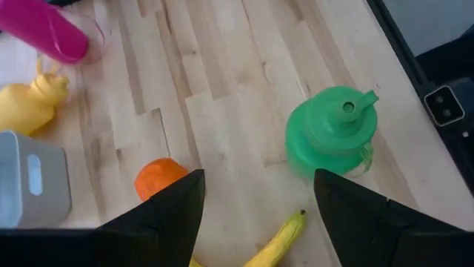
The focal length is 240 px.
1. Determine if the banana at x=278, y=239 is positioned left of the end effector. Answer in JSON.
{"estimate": false}
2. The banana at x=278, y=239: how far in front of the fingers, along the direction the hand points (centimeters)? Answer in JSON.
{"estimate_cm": 13.1}
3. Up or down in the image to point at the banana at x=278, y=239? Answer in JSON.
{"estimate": "down"}
